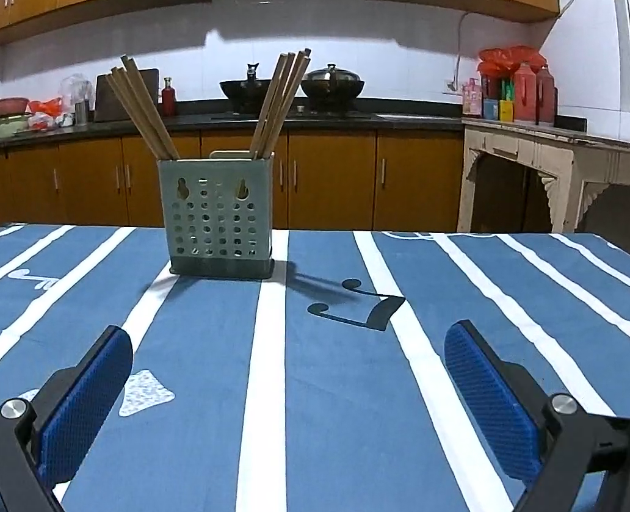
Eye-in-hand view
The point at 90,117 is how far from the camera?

1.91 meters.

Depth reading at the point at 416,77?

1.98 meters.

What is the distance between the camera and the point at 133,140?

1.50 meters.

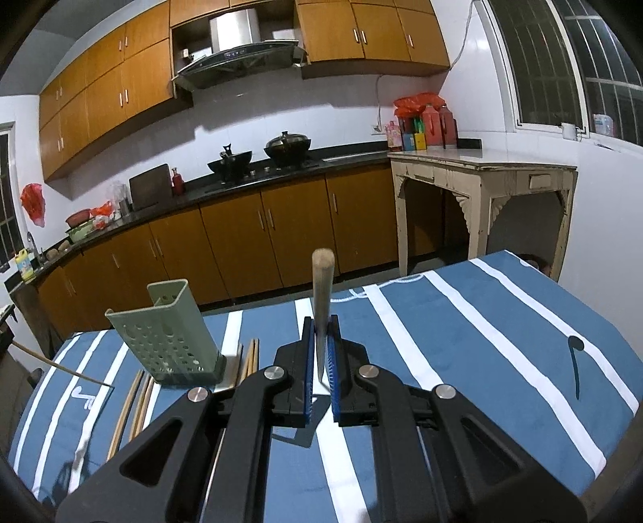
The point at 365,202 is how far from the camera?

1.47 meters.

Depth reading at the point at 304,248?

1.54 meters.

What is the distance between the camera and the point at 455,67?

1.26 meters.

